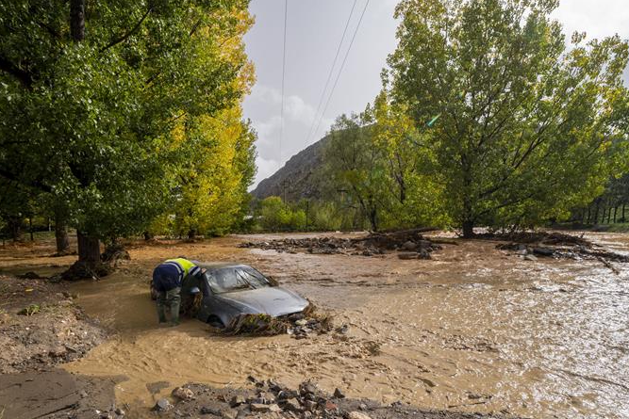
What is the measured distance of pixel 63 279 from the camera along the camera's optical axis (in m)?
11.1

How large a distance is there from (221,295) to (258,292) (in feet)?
2.51

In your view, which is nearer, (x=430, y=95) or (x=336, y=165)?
(x=430, y=95)

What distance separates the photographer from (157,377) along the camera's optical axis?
4572 mm

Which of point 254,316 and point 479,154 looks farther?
point 479,154

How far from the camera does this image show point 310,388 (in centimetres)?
380

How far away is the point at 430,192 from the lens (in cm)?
2110

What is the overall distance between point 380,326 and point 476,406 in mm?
3042

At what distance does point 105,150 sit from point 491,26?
62.3ft

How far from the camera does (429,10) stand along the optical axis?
18.9 m

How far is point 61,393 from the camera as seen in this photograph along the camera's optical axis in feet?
12.8

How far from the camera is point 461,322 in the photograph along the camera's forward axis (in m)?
6.66

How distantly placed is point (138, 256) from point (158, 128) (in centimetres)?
899

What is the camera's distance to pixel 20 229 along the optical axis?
28.7m

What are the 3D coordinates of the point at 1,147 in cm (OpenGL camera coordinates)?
(-758, 150, -879)

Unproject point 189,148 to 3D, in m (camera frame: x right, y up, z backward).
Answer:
(-4.12, 2.03, -11.47)

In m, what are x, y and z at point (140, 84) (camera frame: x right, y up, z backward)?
(-4.94, 3.59, -10.04)

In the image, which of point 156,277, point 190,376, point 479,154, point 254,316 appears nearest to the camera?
point 190,376

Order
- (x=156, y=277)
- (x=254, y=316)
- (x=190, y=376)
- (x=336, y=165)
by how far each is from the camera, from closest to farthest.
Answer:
(x=190, y=376) < (x=254, y=316) < (x=156, y=277) < (x=336, y=165)

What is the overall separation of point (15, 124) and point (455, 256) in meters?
15.6

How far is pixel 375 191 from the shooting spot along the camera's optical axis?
26705mm

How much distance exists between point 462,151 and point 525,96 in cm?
461

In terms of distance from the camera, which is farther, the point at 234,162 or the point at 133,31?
the point at 234,162
